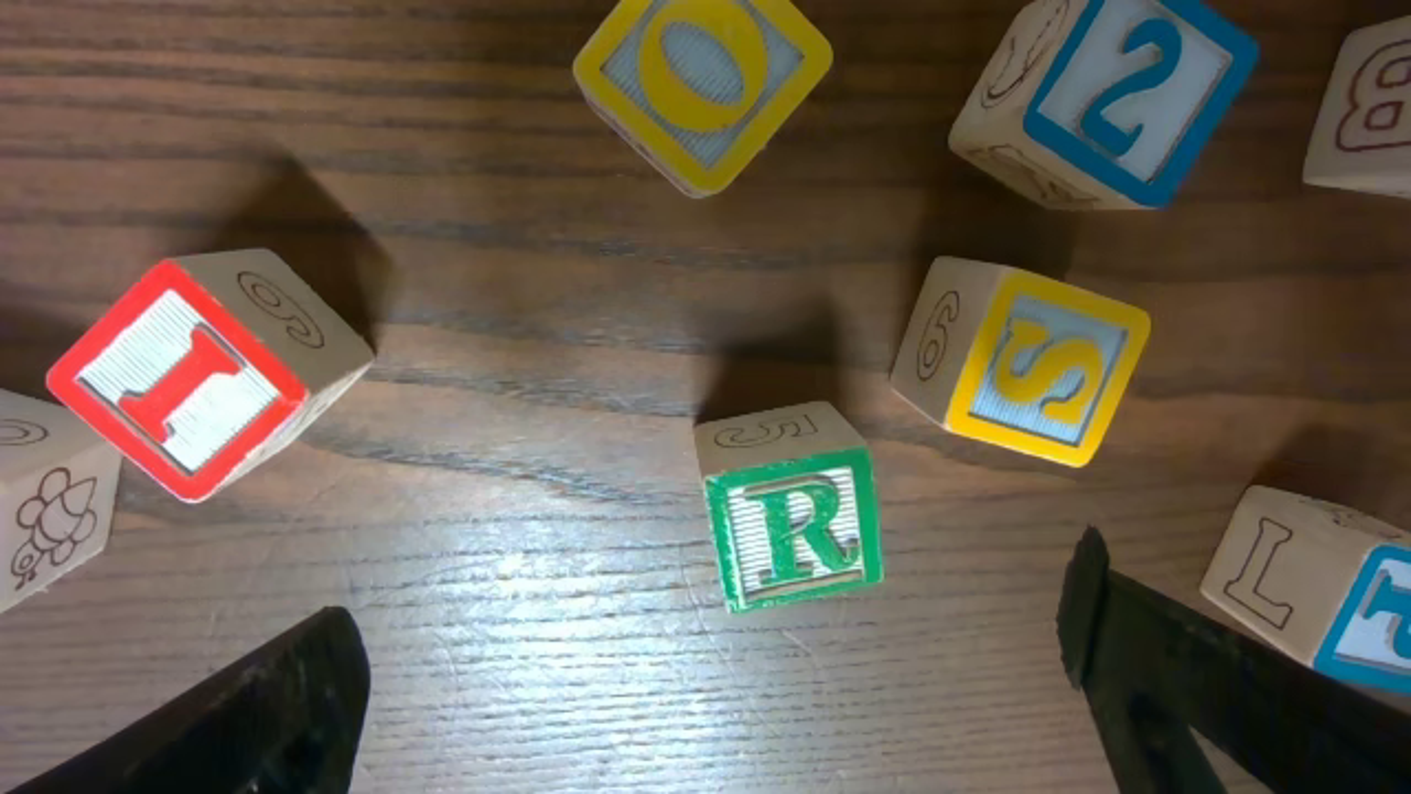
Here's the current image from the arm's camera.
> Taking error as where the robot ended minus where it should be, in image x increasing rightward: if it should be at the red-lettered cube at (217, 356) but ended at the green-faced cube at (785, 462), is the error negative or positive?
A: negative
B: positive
B
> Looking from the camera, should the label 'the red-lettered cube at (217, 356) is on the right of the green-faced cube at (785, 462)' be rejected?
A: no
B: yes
B
